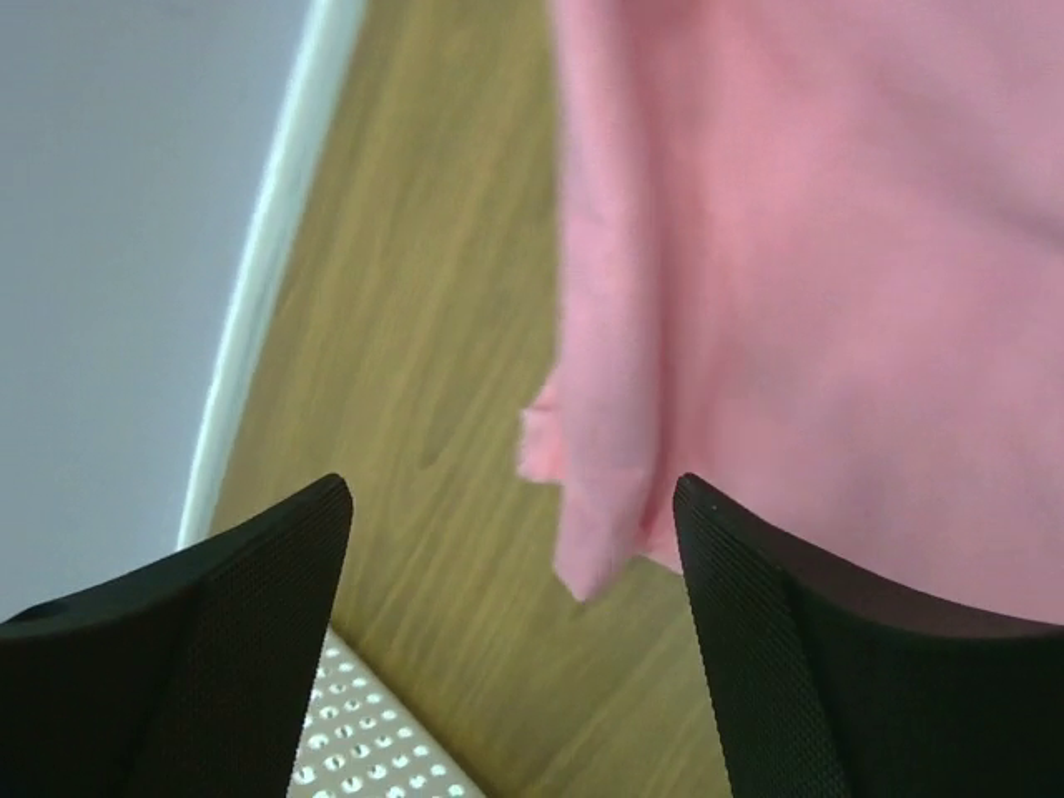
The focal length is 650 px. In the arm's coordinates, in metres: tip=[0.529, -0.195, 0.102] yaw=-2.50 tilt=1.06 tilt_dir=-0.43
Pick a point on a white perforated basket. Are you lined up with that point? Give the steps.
White perforated basket: at (363, 747)
Where the gripper would land if lowered vertically: (635, 460)
Offset right in the image ≈ -0.117 m
Offset up in the image ≈ -0.121 m
Image right, in the arm's axes = (cos(yaw), sin(yaw)) = (cos(-2.50), sin(-2.50)) = (-0.801, -0.598)
Image up, in the arm's axes = (-sin(yaw), cos(yaw)) = (0.598, -0.801)
Move = offset right * image right + offset up * image up = -0.117 * (-0.801, -0.598) + (-0.121) * (0.598, -0.801) = (0.021, 0.167) m
New position = tip + move = (0.529, -0.195) + (0.021, 0.167) = (0.550, -0.028) m
Length of the move = sqrt(0.021^2 + 0.167^2) = 0.168 m
Lined up (within 0.02 m)? 0.168 >= 0.02, so no
